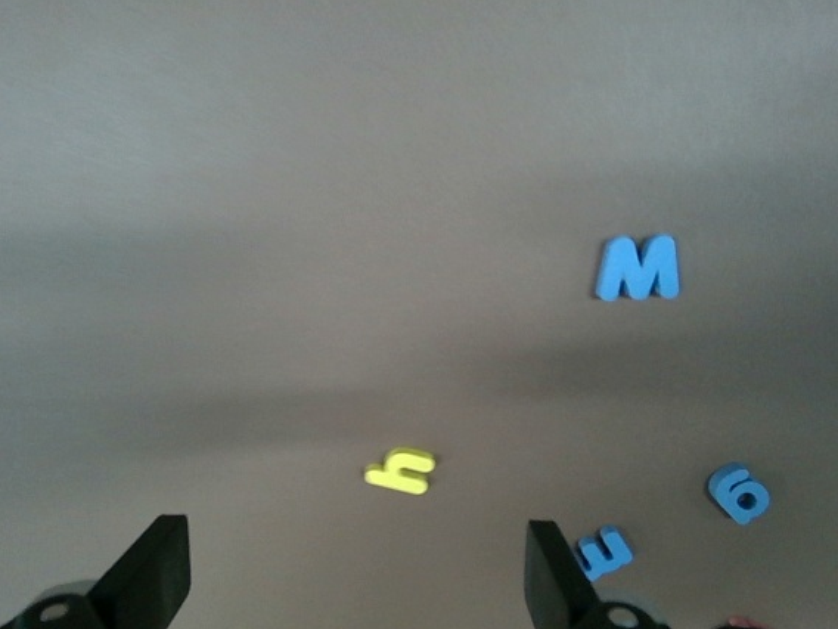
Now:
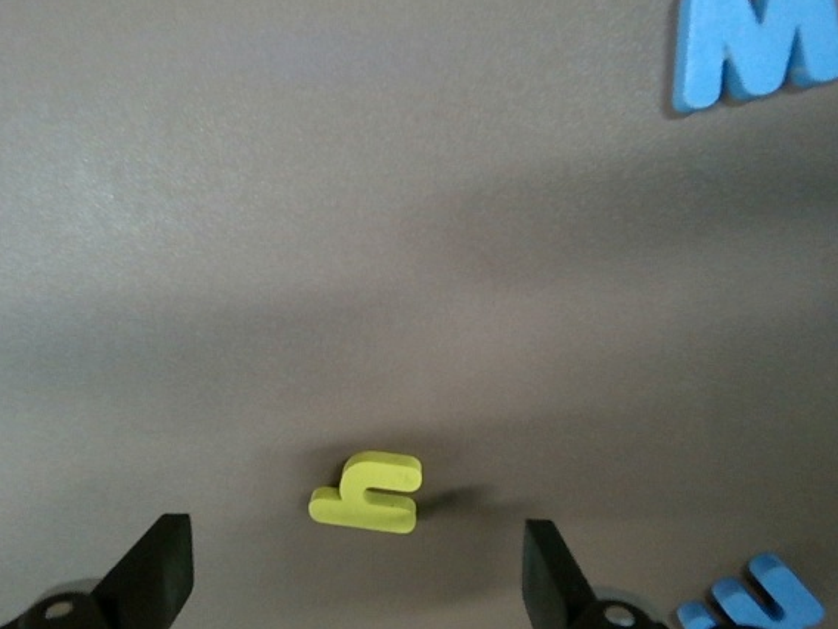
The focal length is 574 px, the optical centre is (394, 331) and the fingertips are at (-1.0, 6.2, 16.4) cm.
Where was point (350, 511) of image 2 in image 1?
[389, 479]
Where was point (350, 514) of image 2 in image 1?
[389, 481]
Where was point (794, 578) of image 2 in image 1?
[620, 538]
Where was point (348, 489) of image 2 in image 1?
[389, 467]
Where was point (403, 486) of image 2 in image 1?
[422, 468]
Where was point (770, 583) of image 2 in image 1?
[608, 540]
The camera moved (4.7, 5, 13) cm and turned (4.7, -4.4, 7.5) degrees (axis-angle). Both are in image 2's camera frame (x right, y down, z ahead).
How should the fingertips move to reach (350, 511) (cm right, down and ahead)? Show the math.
Same point in image 1: (389, 479)
Lens distortion: small
With the camera's turn undone = (389, 479) rotated by (-4.7, 4.4, -7.5) degrees = (457, 527)
Disparity in x = 457 − 350 = 107 px
Pixels from centre = 457 − 394 = 63 px
Depth = (focal length × move right − pixels from centre × move ahead) / disparity = (574 × 4.7 − 63 × 13) / 107 = (2697.8 − 819) / 107 = 1878.8 / 107 = 17.6 cm
Right of the camera = (x − centre x) × depth / focal length = (350 − 394) × 17.6 / 574 = -1.3 cm
Down from the camera = (y − centre y) × depth / focal length = (511 − 331) × 17.6 / 574 = 5.5 cm
Offset = (right, down, depth) − fingertips = (-1.3, 5.5, 17.6) − (-1.0, 6.2, 16.4) = (-0.3, -0.7, 1.2) cm
Would closing now pinch that exact spot? maybe
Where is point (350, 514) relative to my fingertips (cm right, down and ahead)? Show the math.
Same point in image 1: (389, 481)
Lens distortion: small
With the camera's turn undone = (389, 481) rotated by (-4.7, 4.4, -7.5) degrees = (457, 529)
Disparity in x = 457 − 350 = 107 px
Pixels from centre = 457 − 394 = 63 px
Depth = (focal length × move right − pixels from centre × move ahead) / disparity = (574 × 4.7 − 63 × 13) / 107 = (2697.8 − 819) / 107 = 1878.8 / 107 = 17.6 cm
Right of the camera = (x − centre x) × depth / focal length = (350 − 394) × 17.6 / 574 = -1.3 cm
Down from the camera = (y − centre y) × depth / focal length = (514 − 331) × 17.6 / 574 = 5.6 cm
Offset = (right, down, depth) − fingertips = (-1.3, 5.6, 17.6) − (-1.0, 6.2, 16.4) = (-0.3, -0.6, 1.2) cm
Would closing now pinch that exact spot? maybe
